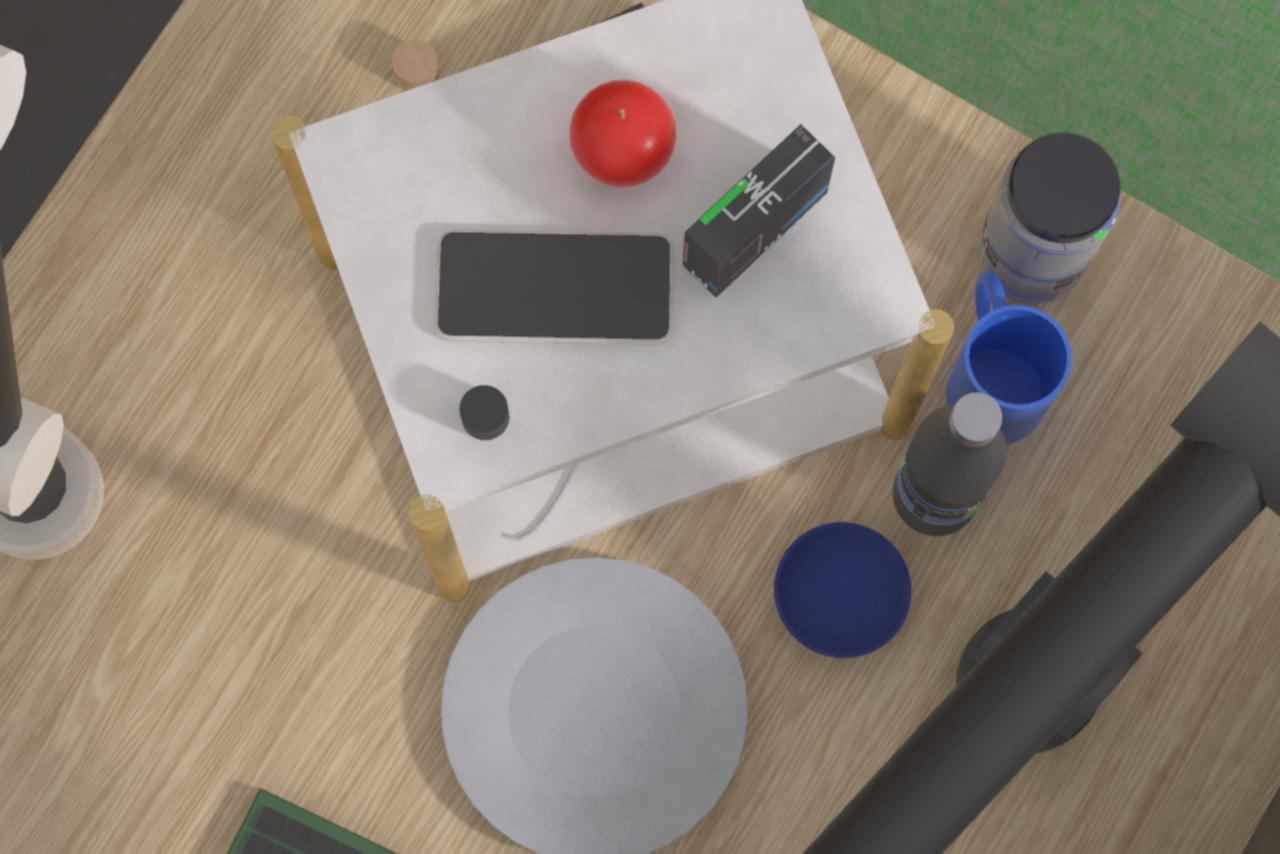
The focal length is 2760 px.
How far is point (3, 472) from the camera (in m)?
1.693
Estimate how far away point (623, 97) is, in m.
1.619
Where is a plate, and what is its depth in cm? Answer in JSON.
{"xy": [594, 709], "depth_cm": 185.5}
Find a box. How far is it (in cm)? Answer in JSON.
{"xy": [758, 210], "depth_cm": 159.1}
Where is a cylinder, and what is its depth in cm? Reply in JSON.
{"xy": [415, 64], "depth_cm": 193.4}
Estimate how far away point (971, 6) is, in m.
2.495
